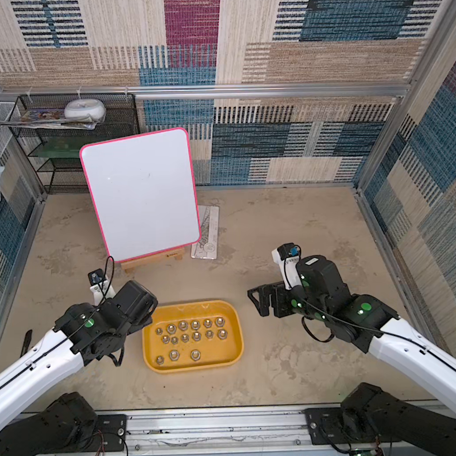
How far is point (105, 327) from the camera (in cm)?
52.0
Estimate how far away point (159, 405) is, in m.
0.79
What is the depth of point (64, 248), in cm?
107.5
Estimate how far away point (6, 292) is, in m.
1.03
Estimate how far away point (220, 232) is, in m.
1.10
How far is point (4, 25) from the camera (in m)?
0.82
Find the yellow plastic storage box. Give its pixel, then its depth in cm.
(196, 335), 87.8 cm
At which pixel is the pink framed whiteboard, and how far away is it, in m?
(146, 191), 0.893 m
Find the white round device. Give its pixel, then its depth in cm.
(90, 109), 90.1 cm
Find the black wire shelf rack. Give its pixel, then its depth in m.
(52, 129), 0.814 m
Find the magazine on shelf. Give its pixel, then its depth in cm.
(34, 119), 92.5 cm
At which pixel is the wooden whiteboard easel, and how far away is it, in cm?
(182, 254), 101.6 cm
